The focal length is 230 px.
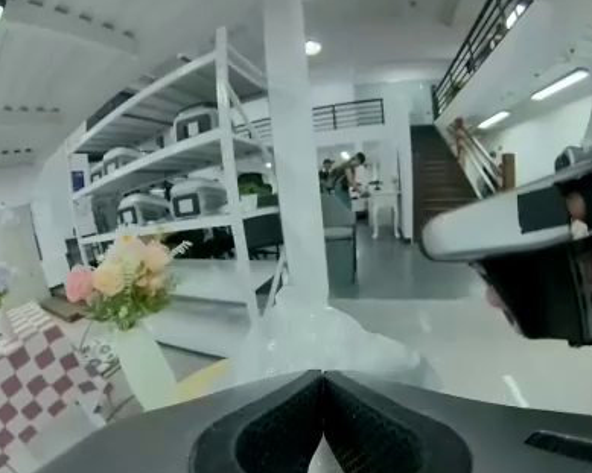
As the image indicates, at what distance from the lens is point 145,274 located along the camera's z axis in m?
0.28

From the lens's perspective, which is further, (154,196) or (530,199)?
(154,196)

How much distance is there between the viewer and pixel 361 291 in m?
1.81

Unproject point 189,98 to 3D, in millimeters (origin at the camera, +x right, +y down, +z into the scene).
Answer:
(-724, -939, 1396)

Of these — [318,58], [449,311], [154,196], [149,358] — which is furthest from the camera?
[318,58]

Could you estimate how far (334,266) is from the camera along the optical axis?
6.683 feet

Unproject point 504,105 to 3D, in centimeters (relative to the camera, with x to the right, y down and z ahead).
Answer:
(406.1, -276.5, 326.2)

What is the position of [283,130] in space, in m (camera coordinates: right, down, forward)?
(-0.084, -0.680, 1.418)

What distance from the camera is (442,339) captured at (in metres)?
1.10

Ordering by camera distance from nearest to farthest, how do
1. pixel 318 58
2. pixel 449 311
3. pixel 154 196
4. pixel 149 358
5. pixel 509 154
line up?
pixel 149 358 < pixel 449 311 < pixel 154 196 < pixel 509 154 < pixel 318 58

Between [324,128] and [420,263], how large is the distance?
5.62 metres

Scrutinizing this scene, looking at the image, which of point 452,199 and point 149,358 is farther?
point 452,199

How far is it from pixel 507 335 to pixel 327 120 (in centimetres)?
694.5

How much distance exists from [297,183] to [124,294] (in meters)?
1.31

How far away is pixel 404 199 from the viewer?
317.0 centimetres

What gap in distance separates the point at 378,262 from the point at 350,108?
571.9cm

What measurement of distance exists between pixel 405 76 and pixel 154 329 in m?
8.19

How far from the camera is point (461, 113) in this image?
3.88 meters

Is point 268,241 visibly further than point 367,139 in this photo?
No

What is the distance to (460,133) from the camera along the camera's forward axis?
400.7cm

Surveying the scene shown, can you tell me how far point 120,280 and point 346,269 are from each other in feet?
6.28

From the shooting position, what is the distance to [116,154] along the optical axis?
1.54 m

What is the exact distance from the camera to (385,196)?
3.44 meters
